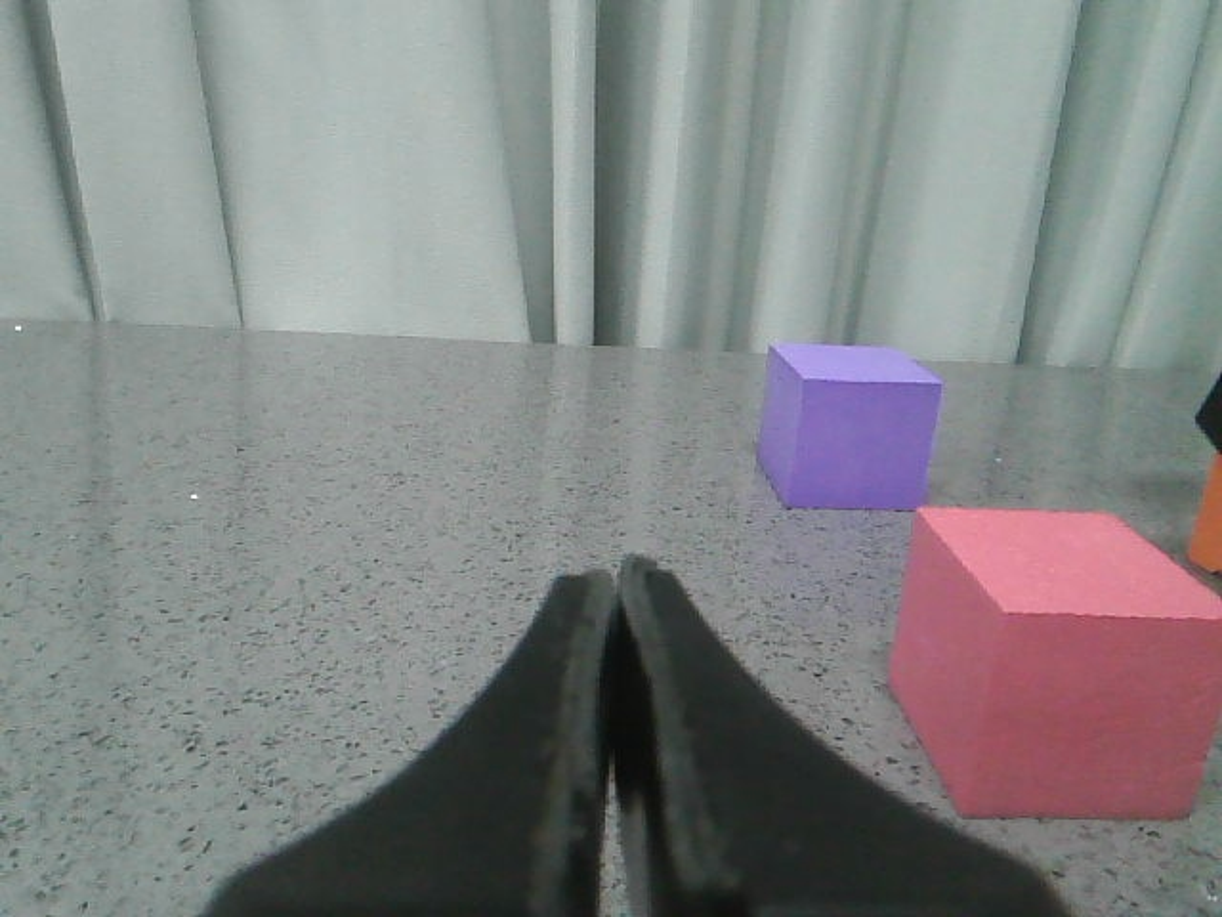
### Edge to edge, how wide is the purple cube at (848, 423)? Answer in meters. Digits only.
0.081

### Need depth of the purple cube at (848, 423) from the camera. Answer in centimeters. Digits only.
40.1

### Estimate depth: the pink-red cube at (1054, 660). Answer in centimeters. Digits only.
22.3

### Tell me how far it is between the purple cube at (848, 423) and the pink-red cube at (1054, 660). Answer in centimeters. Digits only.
18.6

